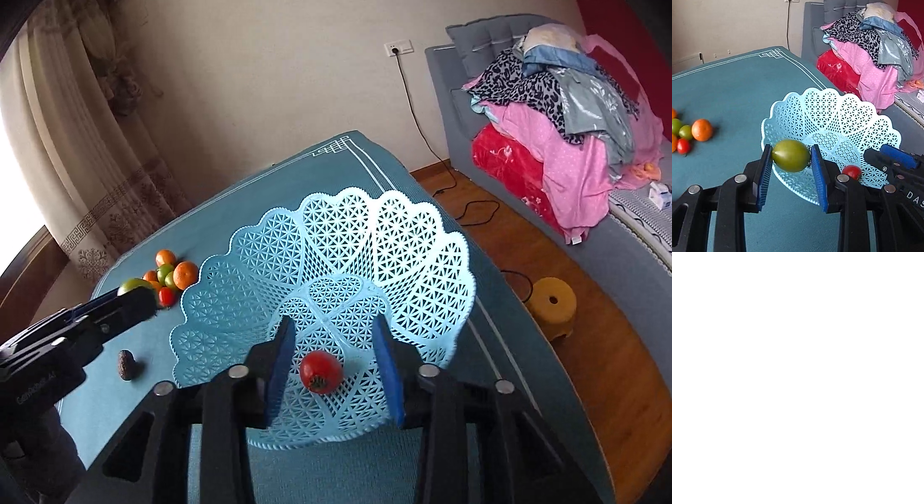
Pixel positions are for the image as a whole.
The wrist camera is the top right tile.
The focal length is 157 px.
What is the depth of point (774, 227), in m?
0.161
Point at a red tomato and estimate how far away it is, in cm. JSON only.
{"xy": [683, 146], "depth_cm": 21.4}
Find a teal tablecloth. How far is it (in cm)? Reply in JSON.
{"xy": [716, 91], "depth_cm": 35.6}
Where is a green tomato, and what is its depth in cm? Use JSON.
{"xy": [791, 156], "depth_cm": 10.8}
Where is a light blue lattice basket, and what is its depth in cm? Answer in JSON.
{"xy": [833, 109], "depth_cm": 29.3}
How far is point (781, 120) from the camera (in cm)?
24.5
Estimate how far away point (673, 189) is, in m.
0.172
